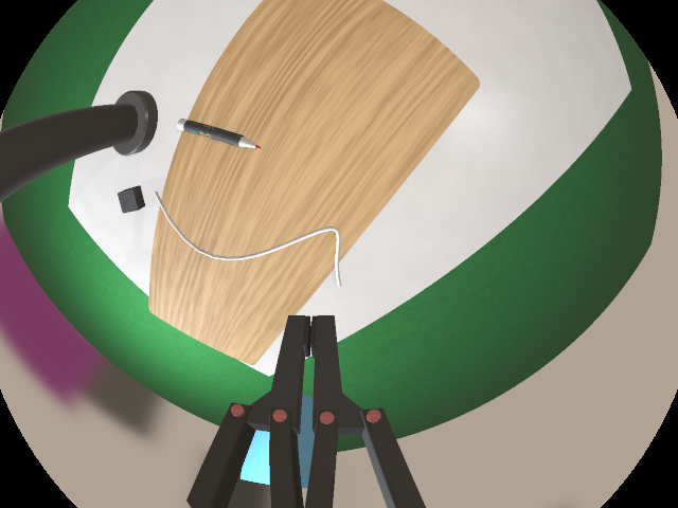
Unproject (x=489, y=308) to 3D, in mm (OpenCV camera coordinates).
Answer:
(1159, 419, 1444)

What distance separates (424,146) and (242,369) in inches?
85.66

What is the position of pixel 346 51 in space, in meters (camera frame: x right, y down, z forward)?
(0.008, -0.210, 0.169)

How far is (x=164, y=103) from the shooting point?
0.179 metres

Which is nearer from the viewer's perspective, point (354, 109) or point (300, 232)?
point (354, 109)

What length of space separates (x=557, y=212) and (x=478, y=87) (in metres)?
1.600

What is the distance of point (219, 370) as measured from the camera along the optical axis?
1.803 metres

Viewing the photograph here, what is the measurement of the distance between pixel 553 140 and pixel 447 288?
122.6 cm

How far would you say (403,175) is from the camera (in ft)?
0.796

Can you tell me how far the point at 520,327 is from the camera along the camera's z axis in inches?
64.60

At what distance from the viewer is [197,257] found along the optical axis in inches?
11.45

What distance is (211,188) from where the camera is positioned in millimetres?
242

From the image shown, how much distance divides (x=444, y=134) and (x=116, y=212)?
0.500 meters

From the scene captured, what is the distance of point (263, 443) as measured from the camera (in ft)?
5.396

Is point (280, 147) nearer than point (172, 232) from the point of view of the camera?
Yes

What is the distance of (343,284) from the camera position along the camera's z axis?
1.059 feet
